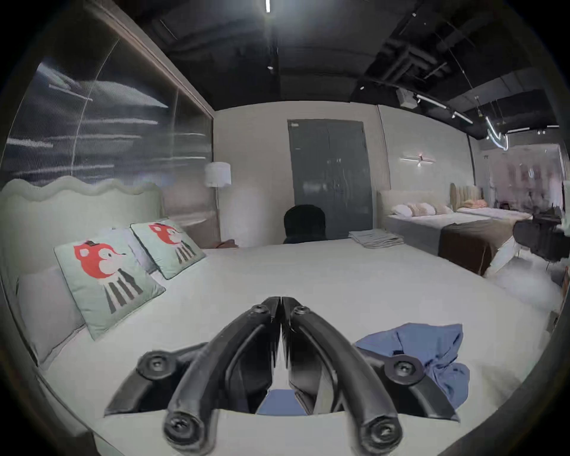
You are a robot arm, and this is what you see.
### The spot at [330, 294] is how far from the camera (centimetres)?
54.7 cm

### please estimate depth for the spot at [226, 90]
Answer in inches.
96.3 in

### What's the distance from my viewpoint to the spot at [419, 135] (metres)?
2.563 m

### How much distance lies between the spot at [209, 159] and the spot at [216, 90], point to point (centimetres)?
157.9 cm

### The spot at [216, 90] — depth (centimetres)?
244.7 cm

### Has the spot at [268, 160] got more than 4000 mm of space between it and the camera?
No

